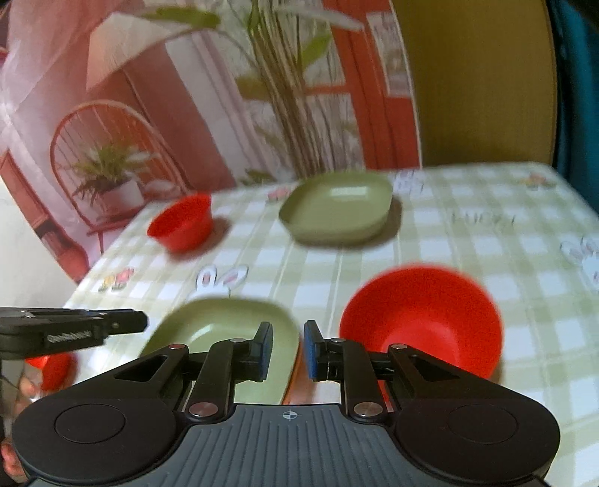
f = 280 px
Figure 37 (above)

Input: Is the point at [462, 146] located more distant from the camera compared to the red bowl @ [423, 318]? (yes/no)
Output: Yes.
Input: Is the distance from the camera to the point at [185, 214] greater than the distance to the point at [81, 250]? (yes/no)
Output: No.
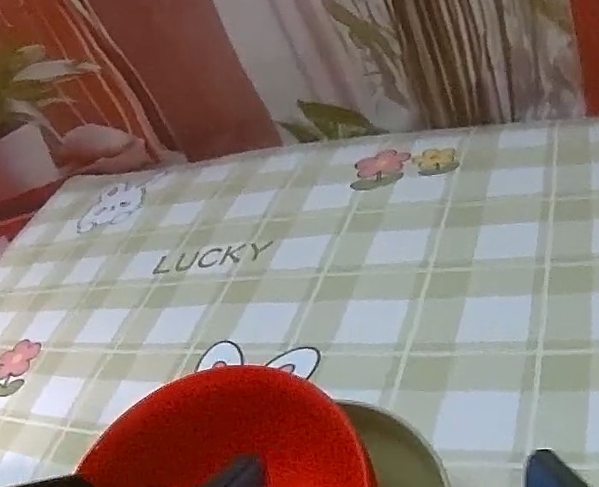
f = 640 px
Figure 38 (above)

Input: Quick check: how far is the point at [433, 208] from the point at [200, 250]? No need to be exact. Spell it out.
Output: Seventeen centimetres.
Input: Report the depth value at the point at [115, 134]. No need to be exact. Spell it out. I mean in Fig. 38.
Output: Sixty-seven centimetres.
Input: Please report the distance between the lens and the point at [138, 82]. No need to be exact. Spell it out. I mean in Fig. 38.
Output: Sixty-one centimetres.
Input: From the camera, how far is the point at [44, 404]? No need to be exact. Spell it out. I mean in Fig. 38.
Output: Thirty-nine centimetres.
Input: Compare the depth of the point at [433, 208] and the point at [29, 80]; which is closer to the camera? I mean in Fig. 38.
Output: The point at [433, 208].
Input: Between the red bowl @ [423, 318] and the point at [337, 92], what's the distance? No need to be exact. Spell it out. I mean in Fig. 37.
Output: Thirty-nine centimetres.
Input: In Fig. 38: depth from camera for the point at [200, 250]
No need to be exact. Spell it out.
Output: Forty-seven centimetres.
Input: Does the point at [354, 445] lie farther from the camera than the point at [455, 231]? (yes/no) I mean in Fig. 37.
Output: No.
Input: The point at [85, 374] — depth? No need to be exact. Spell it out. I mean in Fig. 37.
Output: Twenty-eight centimetres.
